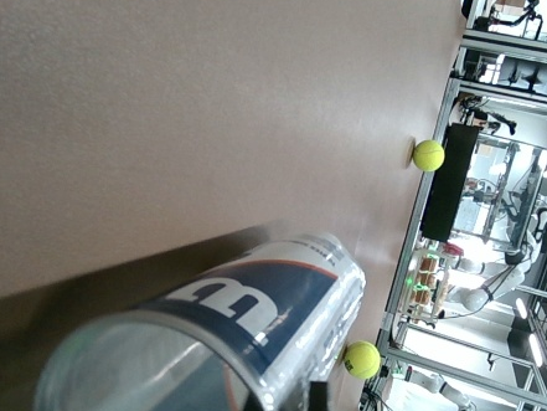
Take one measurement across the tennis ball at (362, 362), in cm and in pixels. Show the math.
True size ≈ 6.7 cm
Edge pixels: (362, 342), (362, 379)
Apparent size = 379 - 342 = 37 px
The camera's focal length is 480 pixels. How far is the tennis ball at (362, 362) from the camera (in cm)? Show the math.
Depth = focal length × true size / apparent size = 480 × 6.7 / 37 = 86.9 cm
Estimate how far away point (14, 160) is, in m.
0.126
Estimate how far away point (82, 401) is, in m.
0.160
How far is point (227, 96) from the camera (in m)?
0.222
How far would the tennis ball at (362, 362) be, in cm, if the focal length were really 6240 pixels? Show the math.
Depth = focal length × true size / apparent size = 6240 × 6.7 / 37 = 1129.9 cm
